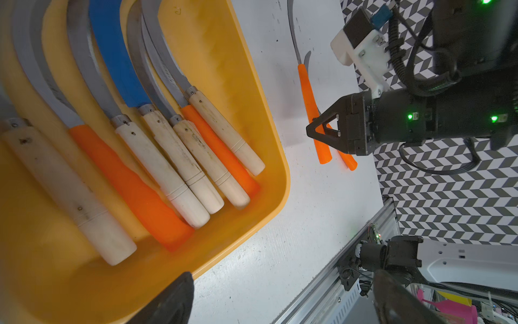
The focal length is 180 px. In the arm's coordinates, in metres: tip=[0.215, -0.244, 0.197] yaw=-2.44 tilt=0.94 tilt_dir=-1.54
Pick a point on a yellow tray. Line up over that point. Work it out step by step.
Yellow tray: pixel (65, 287)
Going straight down, the gripper lands at: (185, 240)
Offset right in the picture ≈ -0.089 m
Offset up in the picture ≈ -0.031 m
Picture right, in the arm's axes = (cos(yaw), sin(yaw)) = (cos(-2.44), sin(-2.44)) = (-0.764, -0.645)
Picture up, in the arm's axes = (-sin(yaw), cos(yaw)) = (0.645, -0.764)
Move = offset right × picture right + offset up × picture up = -0.089 × (-0.764, -0.645) + (-0.031) × (0.645, -0.764) = (0.048, 0.081) m
Target = tip + move = (0.215, -0.244) + (0.048, 0.081) = (0.263, -0.163) m
Length of the move = √(0.048² + 0.081²) = 0.094 m
Lined up already (within 0.02 m)? 0.094 ≥ 0.02, so no
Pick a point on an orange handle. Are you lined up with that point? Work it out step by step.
Orange handle: pixel (159, 218)
Going straight down, the gripper lands at: (185, 240)
Offset right in the picture ≈ -0.027 m
Offset up in the picture ≈ 0.023 m
Picture right, in the arm's axes = (cos(yaw), sin(yaw)) = (cos(-2.44), sin(-2.44)) = (-0.764, -0.645)
Picture up, in the arm's axes = (-sin(yaw), cos(yaw)) = (0.645, -0.764)
Move = offset right × picture right + offset up × picture up = -0.027 × (-0.764, -0.645) + 0.023 × (0.645, -0.764) = (0.035, 0.000) m
Target = tip + move = (0.215, -0.244) + (0.035, 0.000) = (0.250, -0.244) m
Length of the move = √(0.035² + 0.000²) = 0.035 m
Lined up (within 0.02 m)? 0.035 ≥ 0.02, so no
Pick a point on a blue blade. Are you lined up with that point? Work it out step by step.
Blue blade: pixel (105, 9)
Going straight down, the gripper lands at: (185, 240)
Offset right in the picture ≈ -0.100 m
Offset up in the picture ≈ 0.222 m
Picture right, in the arm's axes = (cos(yaw), sin(yaw)) = (cos(-2.44), sin(-2.44)) = (-0.764, -0.645)
Picture up, in the arm's axes = (-sin(yaw), cos(yaw)) = (0.645, -0.764)
Move = offset right × picture right + offset up × picture up = -0.100 × (-0.764, -0.645) + 0.222 × (0.645, -0.764) = (0.220, -0.105) m
Target = tip + move = (0.215, -0.244) + (0.220, -0.105) = (0.435, -0.349) m
Length of the move = √(0.220² + (-0.105)²) = 0.244 m
Lined up (within 0.02 m)? 0.244 ≥ 0.02, so no
